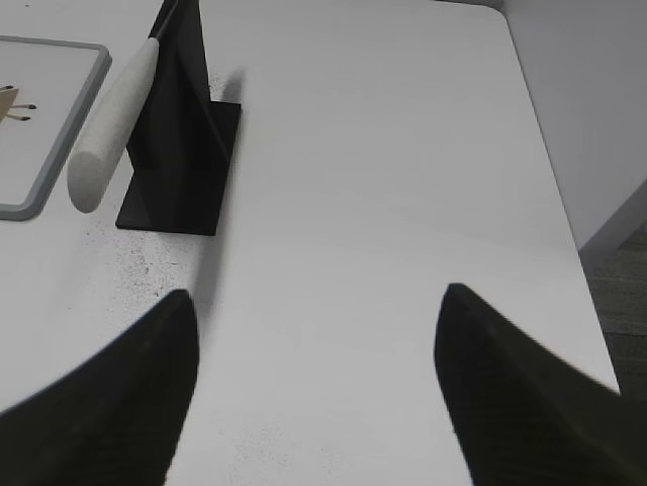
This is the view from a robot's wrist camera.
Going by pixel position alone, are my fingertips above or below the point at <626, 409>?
The fingertips appear above the point at <626, 409> in the photo.
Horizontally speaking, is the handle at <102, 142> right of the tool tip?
nope
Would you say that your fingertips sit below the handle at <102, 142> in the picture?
Yep.
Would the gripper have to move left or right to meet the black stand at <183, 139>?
left
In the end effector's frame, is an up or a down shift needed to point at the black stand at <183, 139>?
Go down.
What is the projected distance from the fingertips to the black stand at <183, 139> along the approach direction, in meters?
Around 0.286 meters to go.
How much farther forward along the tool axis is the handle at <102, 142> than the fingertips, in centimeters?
15.0 centimeters or so.
